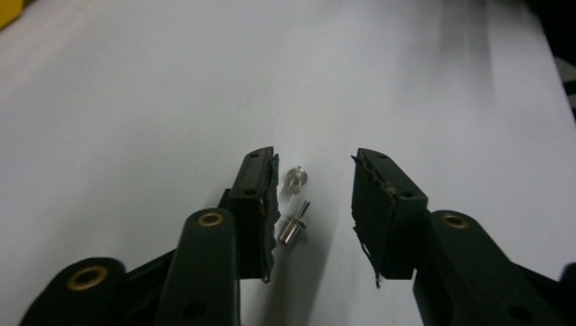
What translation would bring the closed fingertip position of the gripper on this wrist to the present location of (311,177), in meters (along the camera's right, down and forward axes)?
(0.001, -0.001, 0.024)

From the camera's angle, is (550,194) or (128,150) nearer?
(128,150)

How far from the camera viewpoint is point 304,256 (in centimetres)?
11.8

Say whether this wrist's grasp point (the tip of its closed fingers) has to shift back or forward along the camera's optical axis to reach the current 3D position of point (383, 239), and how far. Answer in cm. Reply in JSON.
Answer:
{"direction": "back", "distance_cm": 3.7}

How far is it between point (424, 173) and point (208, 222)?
0.120 meters

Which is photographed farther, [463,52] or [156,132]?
[463,52]

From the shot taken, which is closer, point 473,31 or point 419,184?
point 419,184

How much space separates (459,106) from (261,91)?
0.125 meters

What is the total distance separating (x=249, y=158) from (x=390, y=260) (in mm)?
51

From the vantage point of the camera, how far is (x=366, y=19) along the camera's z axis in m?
0.216

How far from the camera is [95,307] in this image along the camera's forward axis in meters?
0.050

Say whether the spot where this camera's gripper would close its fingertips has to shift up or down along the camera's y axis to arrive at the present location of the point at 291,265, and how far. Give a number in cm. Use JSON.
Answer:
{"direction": "down", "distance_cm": 3.2}

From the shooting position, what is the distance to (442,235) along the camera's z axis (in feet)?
0.211

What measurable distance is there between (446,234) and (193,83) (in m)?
0.135

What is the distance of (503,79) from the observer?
0.208 m

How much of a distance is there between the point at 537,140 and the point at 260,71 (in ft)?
0.575

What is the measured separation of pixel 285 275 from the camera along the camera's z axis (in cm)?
11.2

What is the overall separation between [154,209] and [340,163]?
8.5cm

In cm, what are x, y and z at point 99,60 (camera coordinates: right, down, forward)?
(-9.6, -5.3, 15.0)

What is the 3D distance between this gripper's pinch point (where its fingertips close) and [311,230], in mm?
23

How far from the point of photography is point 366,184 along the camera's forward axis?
0.291 feet

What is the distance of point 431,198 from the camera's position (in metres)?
0.144

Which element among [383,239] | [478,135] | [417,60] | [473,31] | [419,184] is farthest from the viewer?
[473,31]

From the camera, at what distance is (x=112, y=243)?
0.106 meters

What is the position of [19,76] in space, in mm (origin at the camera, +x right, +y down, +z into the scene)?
(-124, -40, 135)

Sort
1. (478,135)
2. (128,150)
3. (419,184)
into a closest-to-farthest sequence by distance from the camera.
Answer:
(128,150)
(419,184)
(478,135)

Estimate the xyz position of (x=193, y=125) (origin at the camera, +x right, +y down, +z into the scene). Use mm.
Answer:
(-45, -18, 140)
